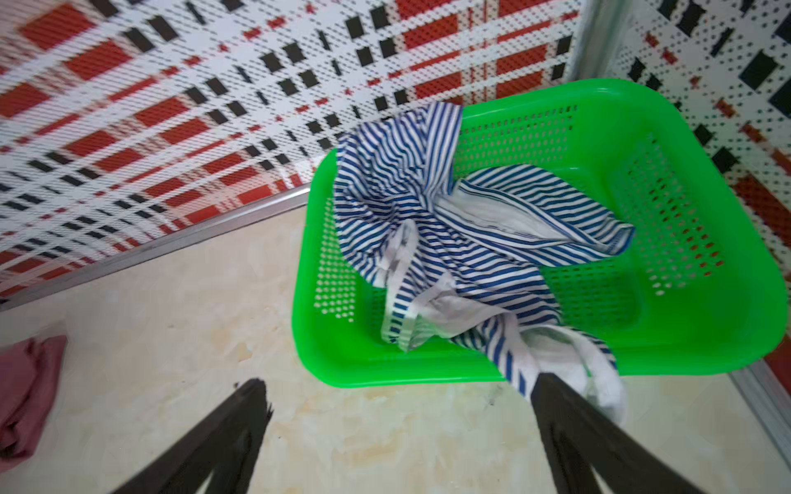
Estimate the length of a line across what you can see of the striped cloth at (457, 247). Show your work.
Physical span ≈ 30.3 cm
Opposite edges: (337, 164), (612, 354)
Apparent span = √((612 - 337)² + (354 - 164)²) = 334 px
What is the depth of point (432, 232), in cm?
35.1
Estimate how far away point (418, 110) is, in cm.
31.9
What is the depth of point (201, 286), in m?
0.442
